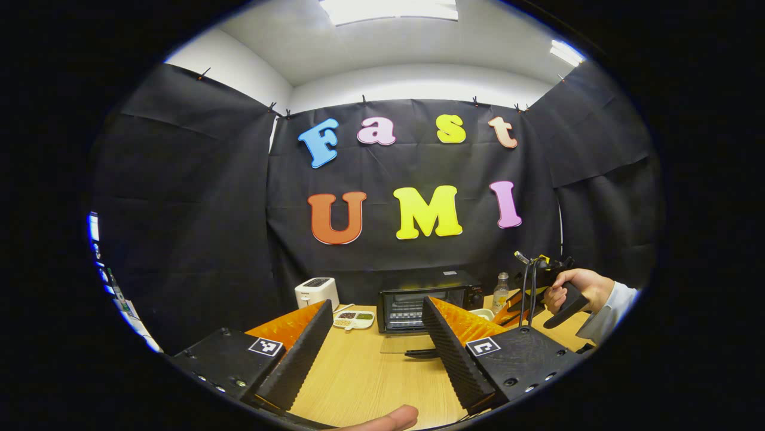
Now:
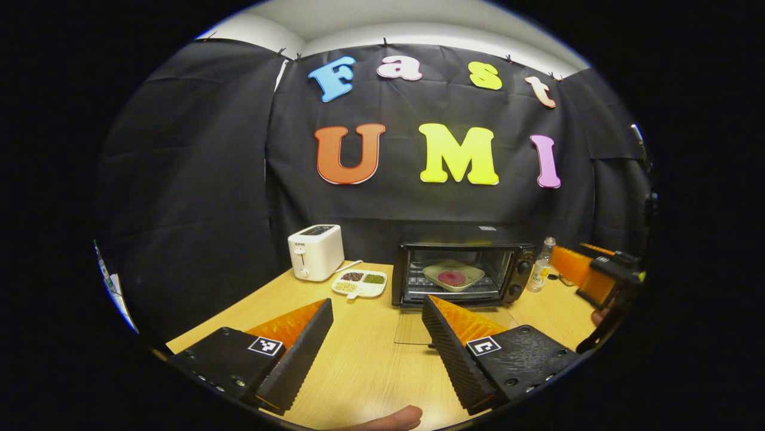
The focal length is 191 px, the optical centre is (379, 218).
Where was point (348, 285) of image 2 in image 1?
[344, 321]
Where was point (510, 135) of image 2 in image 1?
[472, 187]
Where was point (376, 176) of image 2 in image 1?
[361, 237]
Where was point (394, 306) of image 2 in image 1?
[380, 333]
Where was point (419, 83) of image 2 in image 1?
[393, 147]
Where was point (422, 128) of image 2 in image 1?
[396, 193]
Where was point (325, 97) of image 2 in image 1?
[314, 163]
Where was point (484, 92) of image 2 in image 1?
[449, 148]
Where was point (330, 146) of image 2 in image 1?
[321, 212]
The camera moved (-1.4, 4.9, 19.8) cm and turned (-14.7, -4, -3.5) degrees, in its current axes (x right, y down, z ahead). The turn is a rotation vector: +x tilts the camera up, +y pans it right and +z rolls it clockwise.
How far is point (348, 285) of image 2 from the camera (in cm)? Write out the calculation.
In image 1: (344, 321)
Lens distortion: too large to triangulate
Depth ≈ 54.4 cm
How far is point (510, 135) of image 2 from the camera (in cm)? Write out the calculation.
In image 1: (472, 187)
Lens distortion: too large to triangulate
Depth ≈ 69.9 cm
